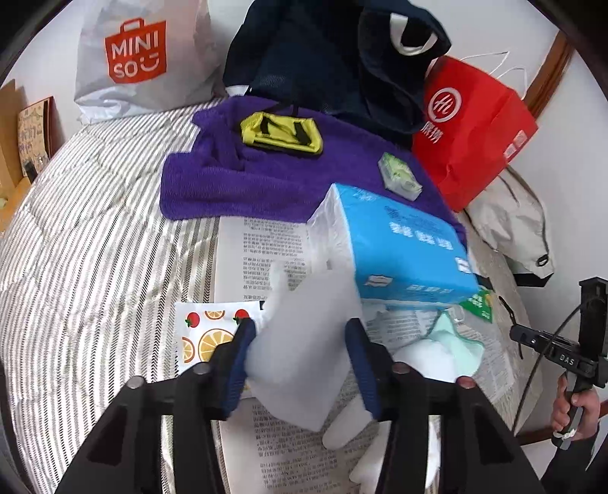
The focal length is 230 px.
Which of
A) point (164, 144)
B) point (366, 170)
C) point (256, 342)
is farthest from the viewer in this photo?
point (366, 170)

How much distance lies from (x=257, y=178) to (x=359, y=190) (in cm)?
8.3

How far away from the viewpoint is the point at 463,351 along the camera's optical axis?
167 millimetres

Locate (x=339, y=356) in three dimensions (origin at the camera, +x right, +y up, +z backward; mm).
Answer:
(21, -50, -119)

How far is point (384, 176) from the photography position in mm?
314

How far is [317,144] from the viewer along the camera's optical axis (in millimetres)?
268

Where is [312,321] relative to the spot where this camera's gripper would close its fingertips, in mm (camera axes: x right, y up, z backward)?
(6, 6, 18)

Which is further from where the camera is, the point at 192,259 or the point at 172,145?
the point at 172,145

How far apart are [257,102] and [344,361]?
1.098 ft

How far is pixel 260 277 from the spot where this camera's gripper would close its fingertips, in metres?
0.06

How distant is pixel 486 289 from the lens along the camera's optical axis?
0.936ft

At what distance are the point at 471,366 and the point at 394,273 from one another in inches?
5.17

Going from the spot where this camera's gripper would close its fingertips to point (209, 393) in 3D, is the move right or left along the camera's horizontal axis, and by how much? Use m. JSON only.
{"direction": "left", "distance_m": 0.031}

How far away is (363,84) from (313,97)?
0.12 metres

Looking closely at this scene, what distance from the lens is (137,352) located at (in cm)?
11.5

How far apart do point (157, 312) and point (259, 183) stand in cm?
12.5

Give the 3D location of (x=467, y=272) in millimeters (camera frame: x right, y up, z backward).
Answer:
(159, -9, -181)

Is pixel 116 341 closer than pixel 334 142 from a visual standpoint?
Yes

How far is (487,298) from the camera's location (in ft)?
0.86

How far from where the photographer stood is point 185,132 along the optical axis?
243 mm

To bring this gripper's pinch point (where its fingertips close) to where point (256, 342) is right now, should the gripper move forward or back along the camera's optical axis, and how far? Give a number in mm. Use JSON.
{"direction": "back", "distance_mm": 24}

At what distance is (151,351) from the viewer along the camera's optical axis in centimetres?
11.9

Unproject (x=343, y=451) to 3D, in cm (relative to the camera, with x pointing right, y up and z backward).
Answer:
(2.9, -12.7, -11.9)

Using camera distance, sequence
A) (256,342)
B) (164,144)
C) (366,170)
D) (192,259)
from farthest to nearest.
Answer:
(366,170), (164,144), (192,259), (256,342)

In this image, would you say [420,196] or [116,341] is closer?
[116,341]

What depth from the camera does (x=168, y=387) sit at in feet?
0.23

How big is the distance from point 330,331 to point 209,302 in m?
0.09
